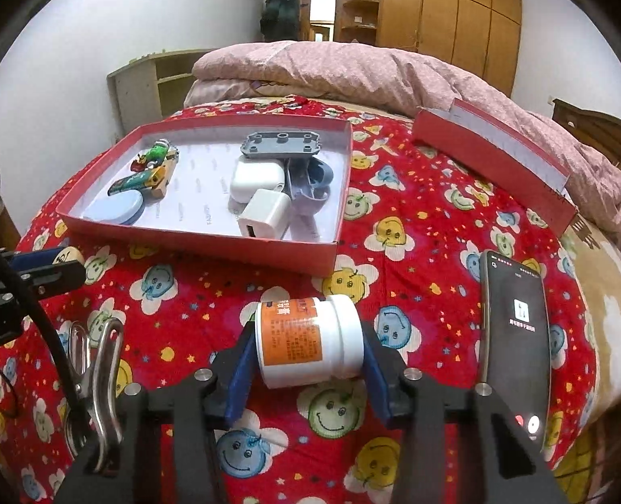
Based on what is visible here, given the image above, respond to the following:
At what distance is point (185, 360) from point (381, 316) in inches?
4.50

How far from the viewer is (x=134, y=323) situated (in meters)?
0.124

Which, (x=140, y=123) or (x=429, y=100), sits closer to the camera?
(x=429, y=100)

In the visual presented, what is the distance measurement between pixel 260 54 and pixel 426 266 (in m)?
0.811

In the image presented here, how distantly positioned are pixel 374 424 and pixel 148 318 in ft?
0.474

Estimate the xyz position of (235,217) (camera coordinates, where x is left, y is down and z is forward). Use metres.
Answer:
(0.056, -0.026, 0.179)

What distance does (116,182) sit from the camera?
197 millimetres

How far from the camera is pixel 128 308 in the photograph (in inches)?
5.14

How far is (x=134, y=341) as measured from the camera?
11.8 centimetres

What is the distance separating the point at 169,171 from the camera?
0.212 metres

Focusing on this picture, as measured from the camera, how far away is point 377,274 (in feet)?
0.503

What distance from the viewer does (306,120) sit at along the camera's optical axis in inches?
9.30

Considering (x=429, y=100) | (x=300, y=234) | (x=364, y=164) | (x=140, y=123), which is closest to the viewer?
(x=300, y=234)

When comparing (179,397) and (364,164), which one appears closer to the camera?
(179,397)

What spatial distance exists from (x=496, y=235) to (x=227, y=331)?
0.234m

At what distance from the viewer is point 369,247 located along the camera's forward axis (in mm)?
168

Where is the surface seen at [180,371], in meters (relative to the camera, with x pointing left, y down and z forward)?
(0.072, 0.065, 0.111)

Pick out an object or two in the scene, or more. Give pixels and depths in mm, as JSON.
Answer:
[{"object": "white bottle", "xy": [309, 339], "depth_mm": 92}]
